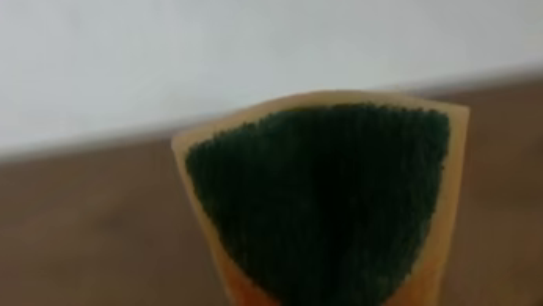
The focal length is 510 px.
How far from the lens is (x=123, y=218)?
452 mm

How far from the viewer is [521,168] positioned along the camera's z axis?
0.44 meters

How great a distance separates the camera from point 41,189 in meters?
0.48

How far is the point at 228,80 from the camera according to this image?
47.7cm

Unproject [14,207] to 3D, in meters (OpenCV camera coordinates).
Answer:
(-0.223, 0.048, 0.473)

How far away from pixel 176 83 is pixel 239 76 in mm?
57

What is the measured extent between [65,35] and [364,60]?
0.26m

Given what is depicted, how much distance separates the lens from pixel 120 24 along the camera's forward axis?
0.42 m

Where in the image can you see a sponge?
(322, 200)

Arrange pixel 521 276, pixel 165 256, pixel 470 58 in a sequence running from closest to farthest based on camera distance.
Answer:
pixel 521 276, pixel 165 256, pixel 470 58

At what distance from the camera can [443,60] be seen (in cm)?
49.0

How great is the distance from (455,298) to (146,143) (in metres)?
0.32

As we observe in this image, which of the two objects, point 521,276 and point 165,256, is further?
point 165,256

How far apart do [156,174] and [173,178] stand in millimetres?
17

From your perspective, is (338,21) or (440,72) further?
(440,72)

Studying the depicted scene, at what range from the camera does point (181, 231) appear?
0.44 meters

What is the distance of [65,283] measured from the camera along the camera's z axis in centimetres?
41.7

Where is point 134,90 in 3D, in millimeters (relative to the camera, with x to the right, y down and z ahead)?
(-122, -57, 474)
